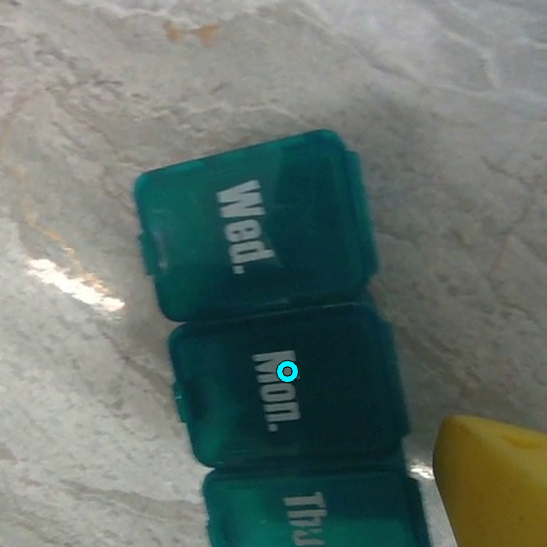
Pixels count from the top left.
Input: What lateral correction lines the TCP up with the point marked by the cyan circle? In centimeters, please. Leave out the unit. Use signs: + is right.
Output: 1.5
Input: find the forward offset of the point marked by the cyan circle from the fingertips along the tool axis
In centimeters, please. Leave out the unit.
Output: 0.6
